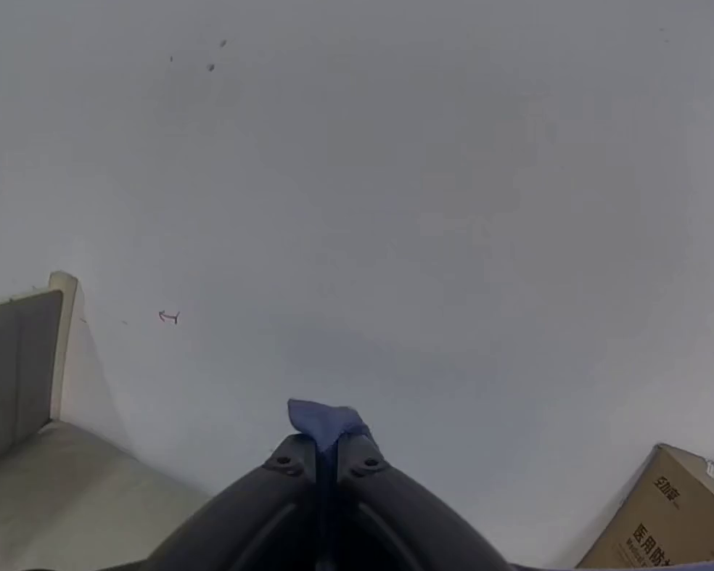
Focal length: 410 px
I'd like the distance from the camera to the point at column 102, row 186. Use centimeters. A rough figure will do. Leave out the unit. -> 80
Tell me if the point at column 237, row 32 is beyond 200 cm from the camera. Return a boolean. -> false
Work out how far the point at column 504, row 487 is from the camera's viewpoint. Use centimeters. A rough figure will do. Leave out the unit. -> 87
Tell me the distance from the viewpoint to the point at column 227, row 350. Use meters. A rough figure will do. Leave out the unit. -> 0.85
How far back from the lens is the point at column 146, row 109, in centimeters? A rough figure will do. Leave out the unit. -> 77
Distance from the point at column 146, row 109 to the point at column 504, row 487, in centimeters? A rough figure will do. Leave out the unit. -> 119
